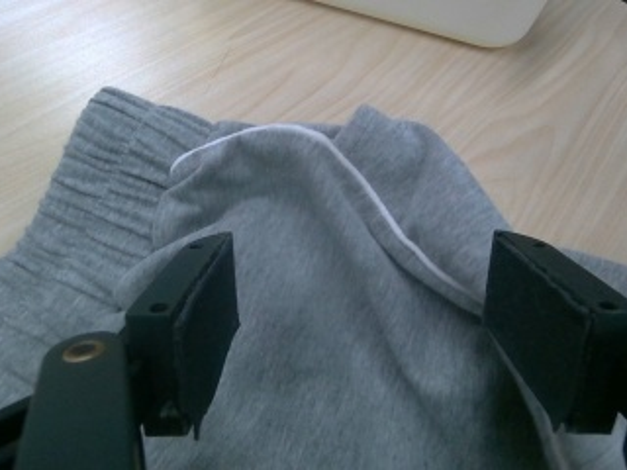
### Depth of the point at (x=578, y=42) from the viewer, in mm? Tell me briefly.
The depth of the point at (x=578, y=42) is 310 mm.

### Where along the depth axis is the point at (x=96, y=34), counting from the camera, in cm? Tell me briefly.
The depth of the point at (x=96, y=34) is 26.0 cm.

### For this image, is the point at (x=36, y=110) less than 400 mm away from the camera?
Yes

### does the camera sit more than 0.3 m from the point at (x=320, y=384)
No

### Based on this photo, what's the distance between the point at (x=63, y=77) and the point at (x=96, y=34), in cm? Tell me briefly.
As the crow flies, the point at (x=63, y=77) to the point at (x=96, y=34) is 4.1 cm.

